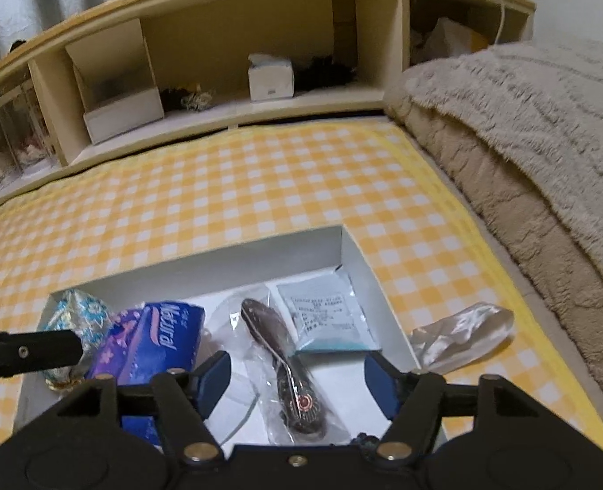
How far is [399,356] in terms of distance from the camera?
0.703 ft

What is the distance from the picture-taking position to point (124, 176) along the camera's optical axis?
0.490 m

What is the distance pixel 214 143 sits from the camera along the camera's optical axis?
1.753 feet

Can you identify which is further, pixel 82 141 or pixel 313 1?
pixel 313 1

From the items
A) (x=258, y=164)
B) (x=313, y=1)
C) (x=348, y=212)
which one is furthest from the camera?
(x=313, y=1)

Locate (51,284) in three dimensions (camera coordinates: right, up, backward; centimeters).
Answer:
(-32.4, -4.3, -33.5)

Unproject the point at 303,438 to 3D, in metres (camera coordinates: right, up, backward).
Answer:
(0.002, -0.129, -0.194)

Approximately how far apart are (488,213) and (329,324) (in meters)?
0.246

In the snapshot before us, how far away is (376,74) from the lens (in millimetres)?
660

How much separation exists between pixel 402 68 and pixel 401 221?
37.1 centimetres

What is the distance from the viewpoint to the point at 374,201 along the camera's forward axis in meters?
0.396

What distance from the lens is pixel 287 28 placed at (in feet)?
2.204

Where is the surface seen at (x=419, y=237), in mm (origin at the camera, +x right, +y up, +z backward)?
(131, 10, -350)

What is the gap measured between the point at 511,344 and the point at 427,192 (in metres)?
0.225

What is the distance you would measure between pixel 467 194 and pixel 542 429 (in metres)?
0.390

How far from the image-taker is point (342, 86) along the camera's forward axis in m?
0.683

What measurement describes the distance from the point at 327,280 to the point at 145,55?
63.6cm

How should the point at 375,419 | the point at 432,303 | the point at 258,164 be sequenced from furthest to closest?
the point at 258,164 > the point at 432,303 > the point at 375,419

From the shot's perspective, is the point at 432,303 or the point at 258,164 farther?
the point at 258,164

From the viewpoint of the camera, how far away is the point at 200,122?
1.888 ft

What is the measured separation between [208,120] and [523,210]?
53.5cm

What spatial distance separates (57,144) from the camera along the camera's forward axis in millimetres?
494

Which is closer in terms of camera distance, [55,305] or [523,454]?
[523,454]
